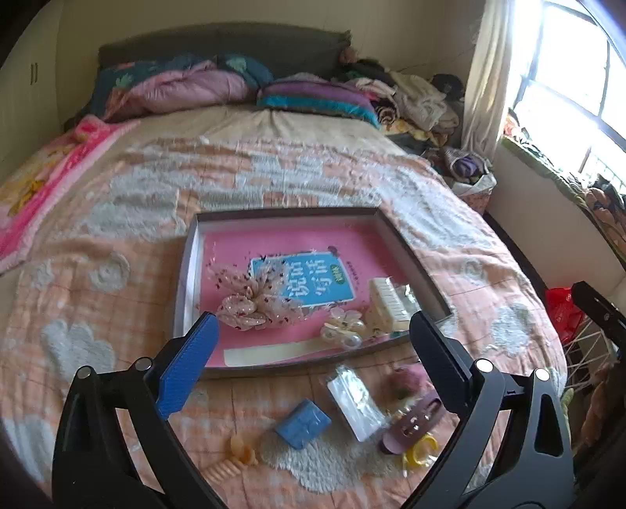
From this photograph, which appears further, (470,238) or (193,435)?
(470,238)

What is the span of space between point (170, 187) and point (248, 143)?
0.27 meters

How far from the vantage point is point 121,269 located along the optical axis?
252 millimetres

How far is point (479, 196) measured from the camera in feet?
4.04

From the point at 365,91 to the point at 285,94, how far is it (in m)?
0.67

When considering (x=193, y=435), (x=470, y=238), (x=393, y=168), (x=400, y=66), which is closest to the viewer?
(x=193, y=435)

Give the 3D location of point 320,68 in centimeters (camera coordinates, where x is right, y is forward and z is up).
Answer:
(6.5, 152.8, 144.2)

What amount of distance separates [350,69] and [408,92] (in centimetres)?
45.7

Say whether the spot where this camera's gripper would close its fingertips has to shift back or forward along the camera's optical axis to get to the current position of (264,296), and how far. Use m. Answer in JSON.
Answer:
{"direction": "forward", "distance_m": 0.111}

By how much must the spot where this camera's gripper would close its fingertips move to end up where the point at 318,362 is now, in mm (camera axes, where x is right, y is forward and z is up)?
(6, 73, -68)

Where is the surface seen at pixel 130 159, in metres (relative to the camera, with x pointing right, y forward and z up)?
(-0.492, 0.481, 0.243)

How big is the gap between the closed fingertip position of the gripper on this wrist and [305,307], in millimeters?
147

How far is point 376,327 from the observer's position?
0.25 metres

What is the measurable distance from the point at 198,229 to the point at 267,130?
1.882 ft

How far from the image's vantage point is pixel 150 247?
294mm

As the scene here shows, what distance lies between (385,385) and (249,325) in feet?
0.51

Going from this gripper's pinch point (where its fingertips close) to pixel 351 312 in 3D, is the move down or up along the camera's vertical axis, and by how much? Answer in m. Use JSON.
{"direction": "down", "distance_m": 0.031}

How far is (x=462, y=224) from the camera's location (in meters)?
0.49

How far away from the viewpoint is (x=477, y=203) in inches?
49.83

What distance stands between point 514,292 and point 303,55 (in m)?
2.00

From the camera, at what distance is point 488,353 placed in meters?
0.25

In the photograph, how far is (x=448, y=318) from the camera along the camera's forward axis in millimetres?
247

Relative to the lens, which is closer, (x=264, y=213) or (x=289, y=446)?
(x=289, y=446)

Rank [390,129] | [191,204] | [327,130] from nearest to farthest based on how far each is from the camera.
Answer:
[191,204]
[327,130]
[390,129]

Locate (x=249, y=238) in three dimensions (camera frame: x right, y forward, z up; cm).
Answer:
(-9.2, 34.4, 1.6)

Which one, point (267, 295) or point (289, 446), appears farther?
point (267, 295)

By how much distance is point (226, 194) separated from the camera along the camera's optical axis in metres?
0.41
